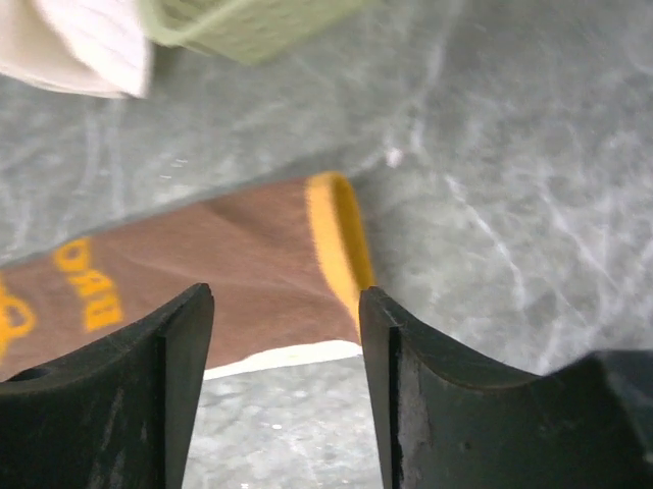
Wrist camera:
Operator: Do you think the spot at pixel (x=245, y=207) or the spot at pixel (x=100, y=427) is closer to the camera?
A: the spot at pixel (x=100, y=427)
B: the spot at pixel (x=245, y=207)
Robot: A: the spot at pixel (x=100, y=427)
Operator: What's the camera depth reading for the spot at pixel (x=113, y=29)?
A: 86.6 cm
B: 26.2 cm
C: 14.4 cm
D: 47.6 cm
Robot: B: 26.2 cm
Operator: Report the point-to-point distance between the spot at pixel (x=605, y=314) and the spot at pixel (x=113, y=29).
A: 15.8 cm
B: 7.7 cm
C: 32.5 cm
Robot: C: 32.5 cm
